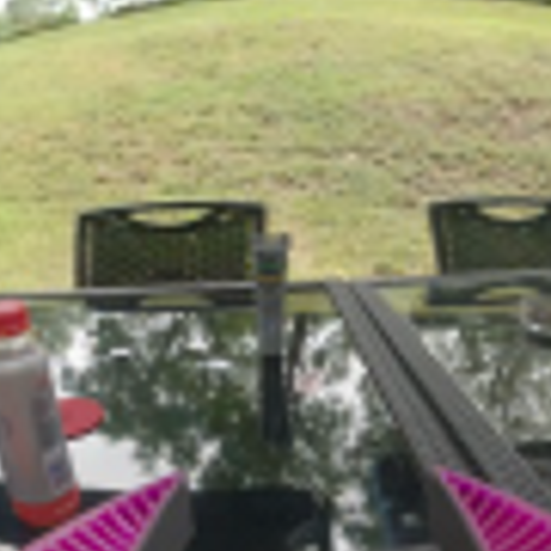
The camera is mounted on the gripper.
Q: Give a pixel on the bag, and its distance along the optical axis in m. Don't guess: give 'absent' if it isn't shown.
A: absent
Q: How distant is pixel (407,217) from the grass hill @ (284,125), in m? Don't guess: give 'absent' if it isn't shown.
A: 1.24 m
